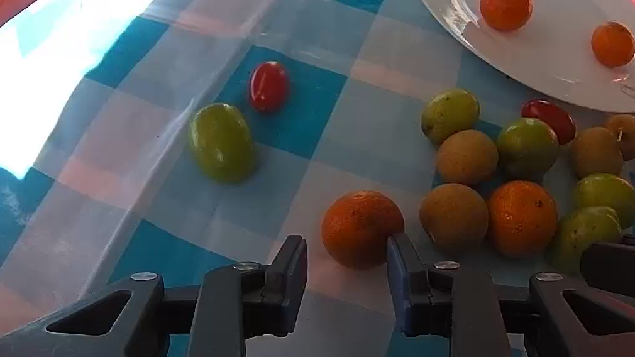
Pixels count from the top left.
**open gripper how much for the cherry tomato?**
20 millimeters

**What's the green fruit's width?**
27 millimeters

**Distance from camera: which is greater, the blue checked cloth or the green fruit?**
the blue checked cloth

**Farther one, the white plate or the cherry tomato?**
the white plate

